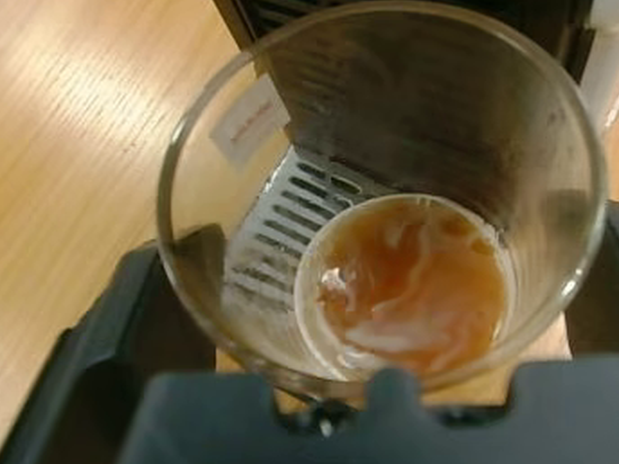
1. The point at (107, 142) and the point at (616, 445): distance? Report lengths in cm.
24.2 centimeters.
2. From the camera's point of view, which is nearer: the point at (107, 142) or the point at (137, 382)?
The point at (137, 382).
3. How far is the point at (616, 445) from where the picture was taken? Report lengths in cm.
4.5 centimeters.
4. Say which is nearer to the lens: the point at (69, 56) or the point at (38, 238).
The point at (38, 238).
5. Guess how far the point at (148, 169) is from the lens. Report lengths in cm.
23.8 centimeters.
